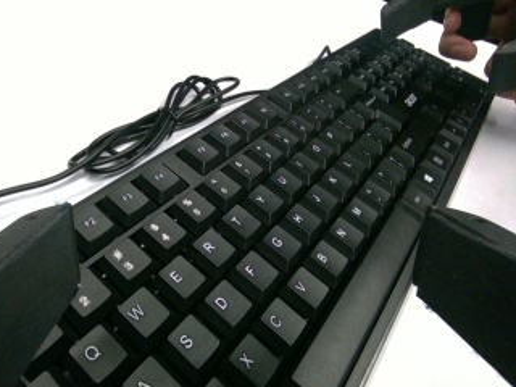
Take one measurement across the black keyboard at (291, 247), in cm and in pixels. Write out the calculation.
Real size ≈ 13.4 cm
Edges: (128, 172), (400, 298)
Size in pixels = √((400 − 128)² + (298 − 172)²) = 300 px
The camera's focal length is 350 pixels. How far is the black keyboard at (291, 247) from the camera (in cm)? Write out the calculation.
Depth = focal length × real size / size in pixels = 350 × 13.4 / 300 = 15.6 cm
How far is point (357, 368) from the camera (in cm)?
12.7
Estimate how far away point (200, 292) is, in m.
0.132
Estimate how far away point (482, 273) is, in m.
0.065
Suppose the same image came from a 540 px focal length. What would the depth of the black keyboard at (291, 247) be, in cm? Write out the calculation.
Depth = focal length × real size / size in pixels = 540 × 13.4 / 300 = 24.1 cm
